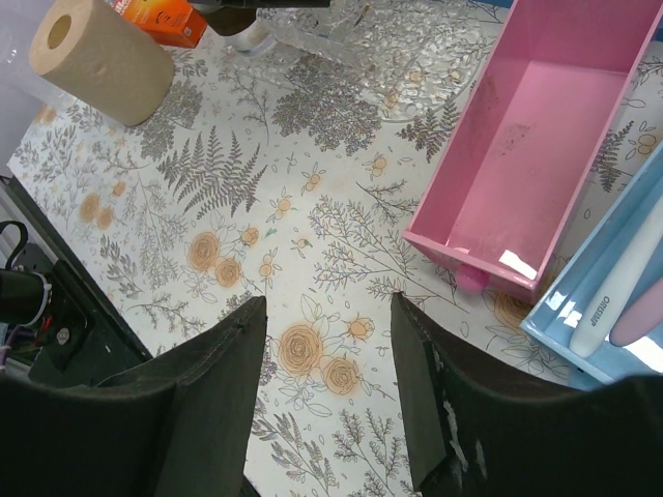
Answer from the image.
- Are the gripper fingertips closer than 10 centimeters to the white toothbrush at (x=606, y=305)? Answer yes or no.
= No.
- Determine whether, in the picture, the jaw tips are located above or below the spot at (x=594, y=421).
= Above.
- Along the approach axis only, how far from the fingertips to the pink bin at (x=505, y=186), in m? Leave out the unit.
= 0.135
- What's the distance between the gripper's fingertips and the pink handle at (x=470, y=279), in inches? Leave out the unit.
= 4.7
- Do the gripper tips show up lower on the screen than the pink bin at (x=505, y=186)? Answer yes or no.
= Yes.
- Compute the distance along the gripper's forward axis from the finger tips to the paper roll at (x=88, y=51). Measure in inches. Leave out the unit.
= 13.2
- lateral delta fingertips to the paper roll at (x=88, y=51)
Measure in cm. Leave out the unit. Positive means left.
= +24.7
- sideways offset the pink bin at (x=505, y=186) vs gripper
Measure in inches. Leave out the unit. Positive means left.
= -4.8
